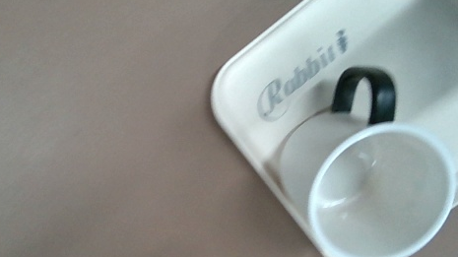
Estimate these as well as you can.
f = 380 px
Input: If the photo is revealed on screen with an upward wipe, which of the black handle at (383, 92) or the cup at (370, 183) shows up first?
Output: the cup
Input: If this photo were printed on thin paper and viewed from the front, which side would the cup at (370, 183) be on, right or left?
Output: right
Input: Pulling the cup at (370, 183) to centre it in the picture: is the trailing edge its right or left side?
Output: right
